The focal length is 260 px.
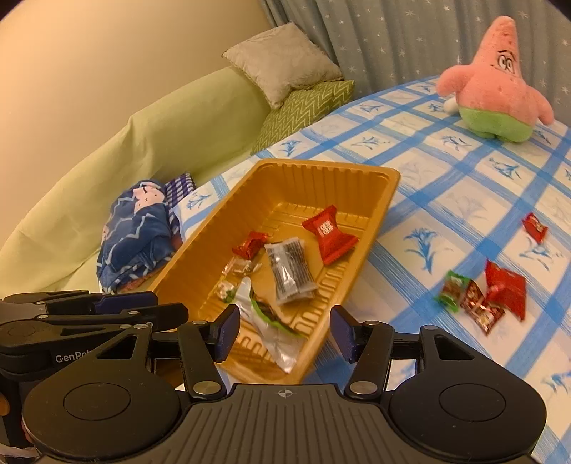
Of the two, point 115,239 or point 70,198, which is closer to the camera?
point 115,239

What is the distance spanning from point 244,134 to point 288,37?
1.870 ft

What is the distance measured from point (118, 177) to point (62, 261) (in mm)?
672

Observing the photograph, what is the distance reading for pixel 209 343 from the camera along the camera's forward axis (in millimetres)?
88

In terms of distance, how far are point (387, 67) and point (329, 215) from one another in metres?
0.92

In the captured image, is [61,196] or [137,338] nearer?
[137,338]

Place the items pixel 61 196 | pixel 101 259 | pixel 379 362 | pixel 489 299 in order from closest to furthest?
1. pixel 379 362
2. pixel 489 299
3. pixel 101 259
4. pixel 61 196

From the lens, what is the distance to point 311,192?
36.8cm

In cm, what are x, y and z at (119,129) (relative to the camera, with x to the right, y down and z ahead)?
(-89.3, -63.1, 112.9)

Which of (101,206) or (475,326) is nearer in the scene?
(475,326)

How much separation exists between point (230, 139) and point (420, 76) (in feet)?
3.01

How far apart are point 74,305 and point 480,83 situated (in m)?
0.59

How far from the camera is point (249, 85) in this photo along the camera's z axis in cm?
112.8

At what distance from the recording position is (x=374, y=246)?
0.31 m

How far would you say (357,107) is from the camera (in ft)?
1.85

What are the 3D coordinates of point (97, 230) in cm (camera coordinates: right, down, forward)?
(-101.3, -9.3, 118.2)

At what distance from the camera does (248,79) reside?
1.11 meters

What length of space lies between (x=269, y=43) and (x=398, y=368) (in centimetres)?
135.9

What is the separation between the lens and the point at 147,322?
155mm

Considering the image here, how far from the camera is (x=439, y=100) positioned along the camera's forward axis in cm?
50.1

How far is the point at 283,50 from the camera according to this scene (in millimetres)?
1012

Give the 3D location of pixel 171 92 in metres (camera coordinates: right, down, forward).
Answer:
(-0.617, -0.834, 1.168)

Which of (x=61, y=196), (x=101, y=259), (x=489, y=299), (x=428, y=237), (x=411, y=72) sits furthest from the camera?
(x=61, y=196)
